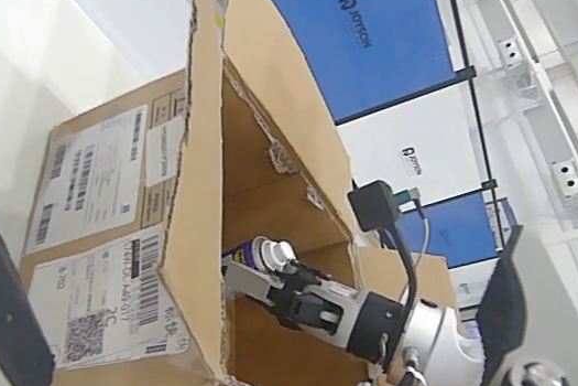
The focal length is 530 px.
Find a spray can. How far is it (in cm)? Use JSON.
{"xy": [263, 254], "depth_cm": 46.3}
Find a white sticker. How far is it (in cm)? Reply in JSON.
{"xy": [101, 307], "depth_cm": 30.6}
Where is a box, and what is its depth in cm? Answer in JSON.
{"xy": [233, 129], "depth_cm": 44.1}
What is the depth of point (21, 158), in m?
0.394
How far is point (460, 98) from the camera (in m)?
3.425
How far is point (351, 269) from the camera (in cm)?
57.9
